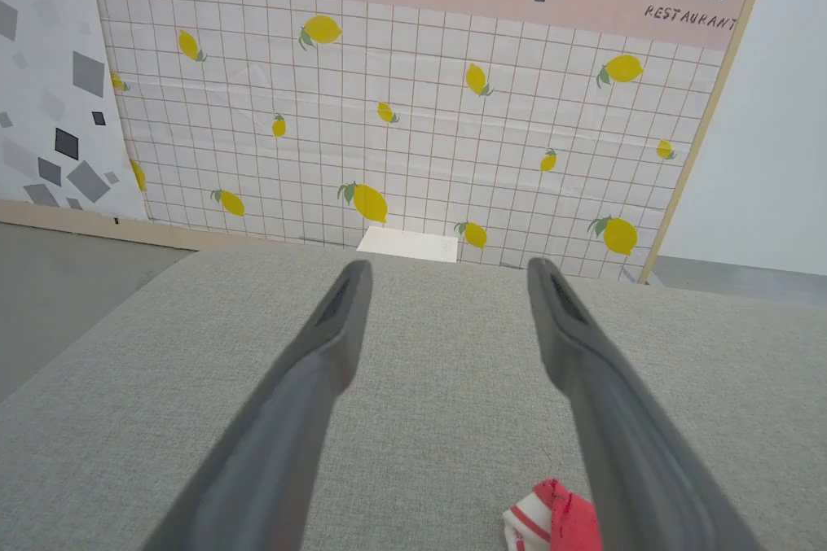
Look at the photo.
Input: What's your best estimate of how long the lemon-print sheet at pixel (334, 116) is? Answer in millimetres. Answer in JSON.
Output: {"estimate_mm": 1269}
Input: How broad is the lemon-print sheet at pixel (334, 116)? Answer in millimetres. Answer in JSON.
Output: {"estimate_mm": 465}
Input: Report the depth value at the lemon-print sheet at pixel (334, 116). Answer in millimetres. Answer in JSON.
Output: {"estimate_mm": 856}
